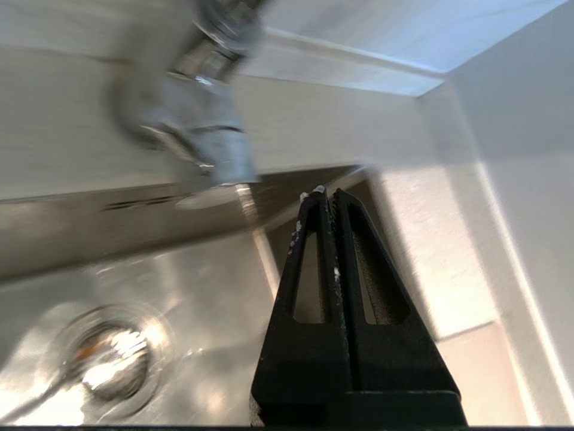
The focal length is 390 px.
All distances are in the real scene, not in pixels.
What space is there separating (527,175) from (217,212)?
0.39m

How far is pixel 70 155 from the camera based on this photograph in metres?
0.26

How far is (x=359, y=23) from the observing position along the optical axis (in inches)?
14.25

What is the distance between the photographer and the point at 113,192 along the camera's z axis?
0.28 m

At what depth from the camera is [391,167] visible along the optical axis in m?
0.53

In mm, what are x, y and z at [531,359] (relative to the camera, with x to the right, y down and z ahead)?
(332, 195, 510)

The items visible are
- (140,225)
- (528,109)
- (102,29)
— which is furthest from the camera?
(528,109)

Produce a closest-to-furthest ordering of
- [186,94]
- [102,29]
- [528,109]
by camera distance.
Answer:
[186,94] < [102,29] < [528,109]

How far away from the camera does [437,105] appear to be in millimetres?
543

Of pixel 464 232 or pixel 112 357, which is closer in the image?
pixel 112 357

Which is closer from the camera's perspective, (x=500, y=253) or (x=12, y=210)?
(x=12, y=210)

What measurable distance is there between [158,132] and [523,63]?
453 millimetres

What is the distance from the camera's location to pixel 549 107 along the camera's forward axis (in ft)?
1.48

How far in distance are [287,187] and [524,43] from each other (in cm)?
33.6

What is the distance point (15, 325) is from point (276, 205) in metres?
0.30

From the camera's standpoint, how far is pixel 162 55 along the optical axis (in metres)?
0.21

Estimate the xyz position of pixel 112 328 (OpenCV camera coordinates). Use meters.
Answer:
(-0.194, 0.125, 0.433)

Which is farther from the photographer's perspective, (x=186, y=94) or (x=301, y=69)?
(x=301, y=69)

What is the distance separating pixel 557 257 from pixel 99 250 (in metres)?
0.53

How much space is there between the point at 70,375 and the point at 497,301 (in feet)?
1.75

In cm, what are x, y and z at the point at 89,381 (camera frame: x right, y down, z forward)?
(-20.5, 17.3, 40.4)

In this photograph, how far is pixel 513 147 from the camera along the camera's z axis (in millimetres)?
486

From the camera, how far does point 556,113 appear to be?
448mm
